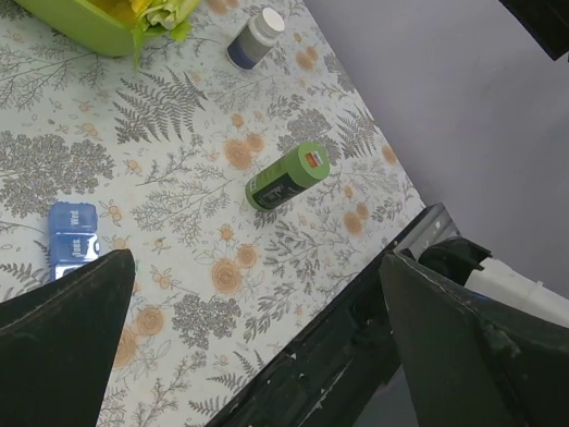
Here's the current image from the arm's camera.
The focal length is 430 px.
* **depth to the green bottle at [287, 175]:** 19.5 inches
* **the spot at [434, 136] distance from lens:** 32.4 inches
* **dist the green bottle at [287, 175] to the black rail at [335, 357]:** 9.6 inches
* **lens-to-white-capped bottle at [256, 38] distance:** 23.1 inches
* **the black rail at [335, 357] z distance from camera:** 21.9 inches
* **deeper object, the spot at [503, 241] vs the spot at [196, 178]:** the spot at [503, 241]
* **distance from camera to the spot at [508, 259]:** 32.7 inches
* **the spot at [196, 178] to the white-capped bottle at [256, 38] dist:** 8.8 inches
